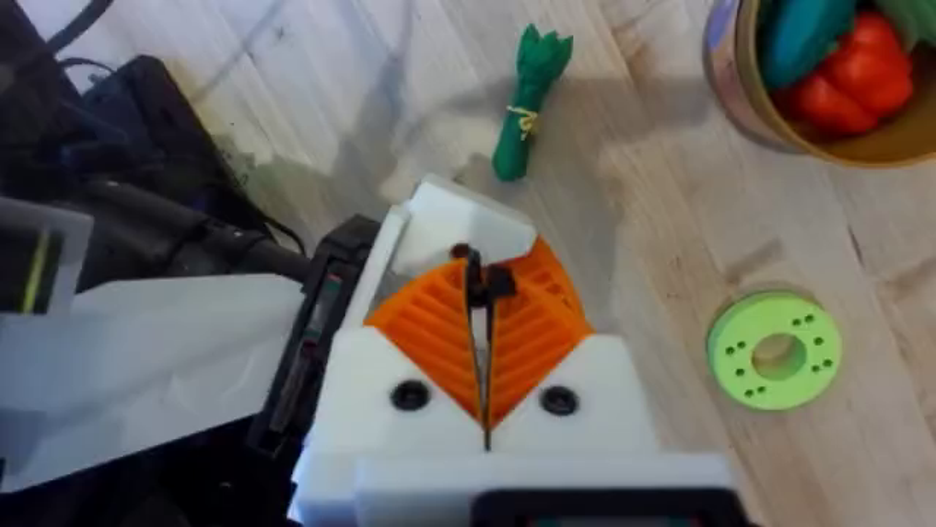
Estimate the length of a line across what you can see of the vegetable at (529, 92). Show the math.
True size ≈ 9.7 cm
Edges: (501, 179), (550, 31)
Size in pixels = √((550 - 501)² + (179 - 31)²) = 156 px
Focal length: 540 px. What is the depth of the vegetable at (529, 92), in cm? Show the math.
Distance = focal length · true size / size in pixels = 540 · 9.7 / 156 = 33.6 cm
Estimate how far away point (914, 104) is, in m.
0.304
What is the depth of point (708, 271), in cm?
39.2
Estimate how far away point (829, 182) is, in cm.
36.8
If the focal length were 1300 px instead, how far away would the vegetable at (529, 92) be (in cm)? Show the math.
Distance = focal length · true size / size in pixels = 1300 · 9.7 / 156 = 80.8 cm
